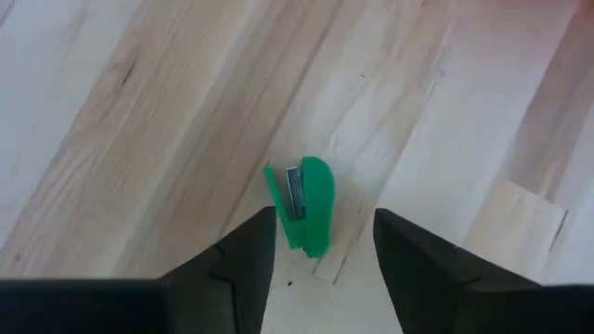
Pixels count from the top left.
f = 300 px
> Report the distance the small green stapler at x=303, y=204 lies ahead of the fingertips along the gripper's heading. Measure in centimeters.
In the pointing direction, the distance still to close between the jaws and the small green stapler at x=303, y=204 is 1.1 centimeters.
